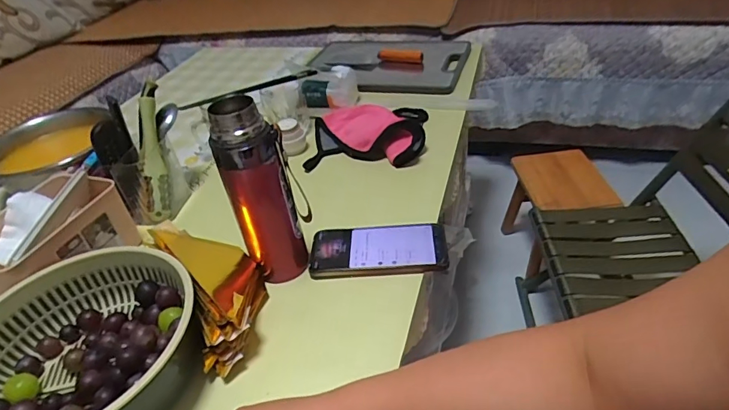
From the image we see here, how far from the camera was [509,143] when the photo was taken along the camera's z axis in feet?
4.86

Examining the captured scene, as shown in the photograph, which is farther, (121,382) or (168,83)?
(168,83)

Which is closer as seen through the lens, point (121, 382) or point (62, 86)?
point (121, 382)

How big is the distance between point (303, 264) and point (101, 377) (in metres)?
0.23

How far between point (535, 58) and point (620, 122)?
1.054 ft

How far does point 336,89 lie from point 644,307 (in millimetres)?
613

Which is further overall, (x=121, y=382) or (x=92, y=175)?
(x=92, y=175)

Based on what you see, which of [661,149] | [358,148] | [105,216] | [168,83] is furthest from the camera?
[661,149]

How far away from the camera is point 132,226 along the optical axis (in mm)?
618

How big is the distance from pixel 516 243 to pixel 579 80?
0.51m

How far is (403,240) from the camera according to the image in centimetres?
55.6

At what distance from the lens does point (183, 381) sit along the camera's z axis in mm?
447

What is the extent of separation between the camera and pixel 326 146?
2.500 feet

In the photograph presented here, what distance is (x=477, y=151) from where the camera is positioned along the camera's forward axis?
1.52 m

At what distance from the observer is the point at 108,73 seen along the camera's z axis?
4.976 ft

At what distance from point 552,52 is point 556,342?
1.16 metres

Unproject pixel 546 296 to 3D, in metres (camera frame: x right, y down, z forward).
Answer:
(0.428, 0.215, 1.080)

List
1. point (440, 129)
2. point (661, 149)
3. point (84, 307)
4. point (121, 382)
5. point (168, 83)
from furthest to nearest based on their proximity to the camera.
point (661, 149) > point (168, 83) > point (440, 129) > point (84, 307) > point (121, 382)

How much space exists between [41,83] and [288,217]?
142.8 centimetres

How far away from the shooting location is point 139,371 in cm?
44.5

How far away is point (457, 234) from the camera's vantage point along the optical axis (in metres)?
1.01

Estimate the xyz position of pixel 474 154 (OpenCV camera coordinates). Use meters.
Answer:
(0.367, -0.169, 1.529)

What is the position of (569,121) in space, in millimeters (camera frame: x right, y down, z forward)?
(616, -252, 1380)
